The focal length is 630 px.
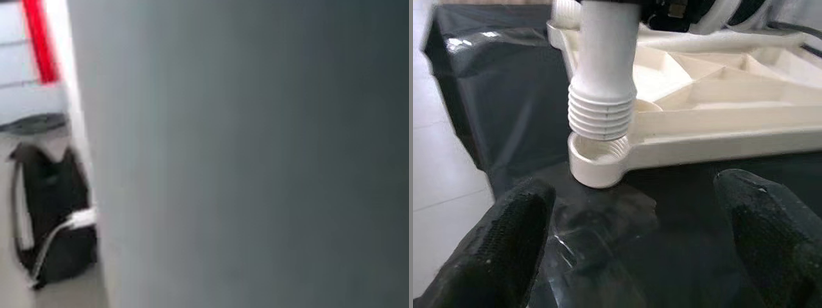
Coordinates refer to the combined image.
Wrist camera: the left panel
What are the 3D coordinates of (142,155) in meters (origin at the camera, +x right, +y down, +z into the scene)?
(-0.005, 0.000, 0.053)

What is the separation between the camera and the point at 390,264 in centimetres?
4.5

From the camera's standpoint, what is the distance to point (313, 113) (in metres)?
0.045

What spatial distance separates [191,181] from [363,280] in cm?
1.5

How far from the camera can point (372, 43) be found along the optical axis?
0.139 ft

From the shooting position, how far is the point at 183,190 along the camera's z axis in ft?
0.166

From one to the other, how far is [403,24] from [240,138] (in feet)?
0.045

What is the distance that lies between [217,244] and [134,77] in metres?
0.015

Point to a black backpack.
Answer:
(53, 215)

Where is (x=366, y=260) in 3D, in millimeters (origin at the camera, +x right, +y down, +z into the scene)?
(12, 8, 46)

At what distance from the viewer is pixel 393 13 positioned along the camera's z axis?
4.2cm

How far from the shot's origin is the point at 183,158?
0.164 ft

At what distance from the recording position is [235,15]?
0.148 feet

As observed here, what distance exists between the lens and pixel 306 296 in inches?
1.89
